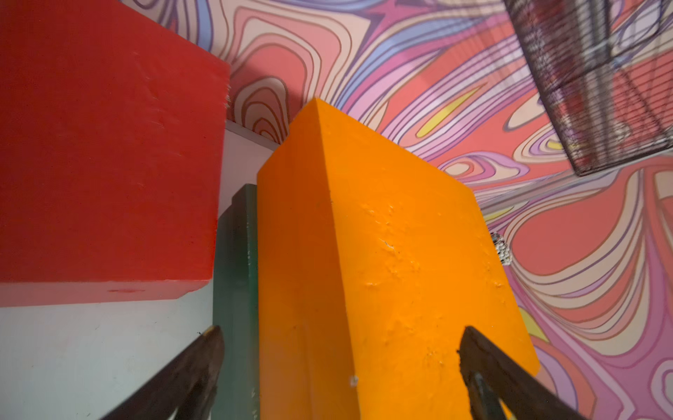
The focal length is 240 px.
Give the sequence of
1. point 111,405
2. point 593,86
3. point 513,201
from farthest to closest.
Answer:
1. point 513,201
2. point 593,86
3. point 111,405

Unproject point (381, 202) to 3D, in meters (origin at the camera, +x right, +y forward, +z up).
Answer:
(0.036, 0.191, 0.003)

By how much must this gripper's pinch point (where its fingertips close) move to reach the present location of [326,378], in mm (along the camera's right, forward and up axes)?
(-6, 38, -41)

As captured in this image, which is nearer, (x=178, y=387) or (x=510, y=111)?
(x=178, y=387)

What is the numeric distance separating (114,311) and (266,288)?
0.165 metres

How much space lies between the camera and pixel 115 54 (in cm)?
20.7

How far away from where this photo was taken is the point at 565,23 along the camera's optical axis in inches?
12.37

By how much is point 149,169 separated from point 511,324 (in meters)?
0.415

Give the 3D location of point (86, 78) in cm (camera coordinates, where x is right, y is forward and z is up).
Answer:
(-19.9, 18.6, 9.5)

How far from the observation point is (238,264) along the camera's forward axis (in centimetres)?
24.2

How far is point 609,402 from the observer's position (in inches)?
20.20

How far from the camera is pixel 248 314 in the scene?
211 millimetres

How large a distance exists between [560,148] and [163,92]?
79.7cm

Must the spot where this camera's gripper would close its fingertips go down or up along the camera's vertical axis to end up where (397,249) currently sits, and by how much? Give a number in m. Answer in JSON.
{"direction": "up", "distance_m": 0.020}

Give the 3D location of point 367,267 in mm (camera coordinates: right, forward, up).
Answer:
(19, 151, -37)

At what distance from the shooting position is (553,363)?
0.593 meters

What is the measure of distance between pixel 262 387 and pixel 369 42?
1.336ft

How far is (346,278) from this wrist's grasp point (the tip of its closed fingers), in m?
0.043

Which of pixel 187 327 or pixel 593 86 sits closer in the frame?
pixel 187 327

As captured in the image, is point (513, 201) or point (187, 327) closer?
point (187, 327)

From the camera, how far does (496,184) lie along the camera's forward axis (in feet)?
2.309

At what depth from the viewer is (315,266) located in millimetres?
156

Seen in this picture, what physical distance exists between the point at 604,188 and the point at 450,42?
1.966ft

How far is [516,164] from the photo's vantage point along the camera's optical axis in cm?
62.4

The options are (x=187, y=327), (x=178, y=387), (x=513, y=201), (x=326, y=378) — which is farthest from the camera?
(x=513, y=201)

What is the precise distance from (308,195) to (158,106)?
16.9cm

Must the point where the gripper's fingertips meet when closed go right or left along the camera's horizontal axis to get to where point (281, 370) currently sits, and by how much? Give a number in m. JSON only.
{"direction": "left", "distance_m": 0.040}
